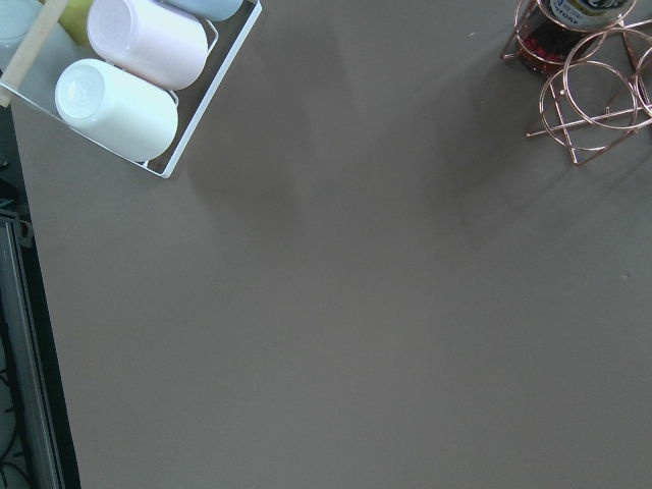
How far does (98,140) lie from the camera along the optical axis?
41.0cm

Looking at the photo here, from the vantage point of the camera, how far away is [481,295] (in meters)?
0.479

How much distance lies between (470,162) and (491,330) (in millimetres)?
174

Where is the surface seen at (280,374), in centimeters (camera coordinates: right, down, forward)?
(-4.7, 13.2, 49.1)

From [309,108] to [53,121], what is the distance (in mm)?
299

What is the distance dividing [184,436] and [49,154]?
35.3 centimetres

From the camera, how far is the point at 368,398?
480mm

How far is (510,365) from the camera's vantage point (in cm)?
46.9

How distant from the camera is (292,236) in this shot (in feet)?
1.656

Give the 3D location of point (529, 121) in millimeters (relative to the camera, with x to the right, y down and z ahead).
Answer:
(211, -131, 493)

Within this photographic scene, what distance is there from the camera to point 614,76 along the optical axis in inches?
19.27

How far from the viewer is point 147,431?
499 mm

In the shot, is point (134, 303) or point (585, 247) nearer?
point (585, 247)

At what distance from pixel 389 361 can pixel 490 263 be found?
143 millimetres

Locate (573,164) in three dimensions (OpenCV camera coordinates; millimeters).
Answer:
(252, -85, 484)

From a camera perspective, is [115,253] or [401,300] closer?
[401,300]

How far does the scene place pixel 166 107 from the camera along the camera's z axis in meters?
0.433

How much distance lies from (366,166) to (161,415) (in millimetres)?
341

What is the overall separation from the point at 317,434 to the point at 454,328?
17.6 cm

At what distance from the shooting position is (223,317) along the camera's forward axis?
19.82 inches

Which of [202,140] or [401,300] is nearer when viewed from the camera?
[401,300]
